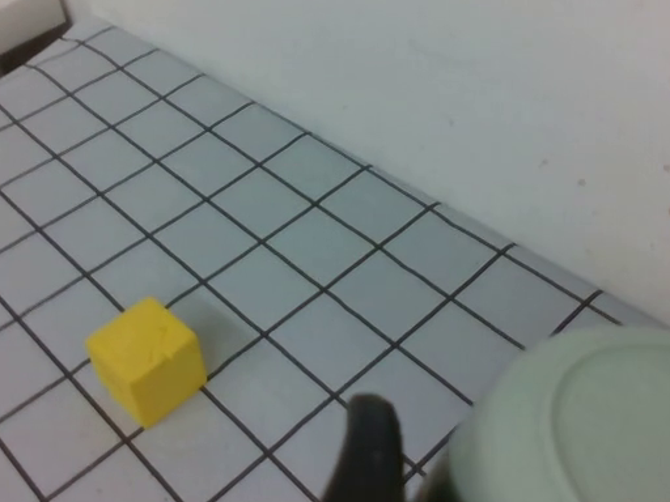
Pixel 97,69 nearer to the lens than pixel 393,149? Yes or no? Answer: no
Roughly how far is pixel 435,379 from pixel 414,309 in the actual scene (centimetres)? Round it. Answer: 4 cm
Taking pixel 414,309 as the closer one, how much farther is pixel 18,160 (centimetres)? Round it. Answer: 7 cm
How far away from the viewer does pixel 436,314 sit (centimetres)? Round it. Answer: 38 cm
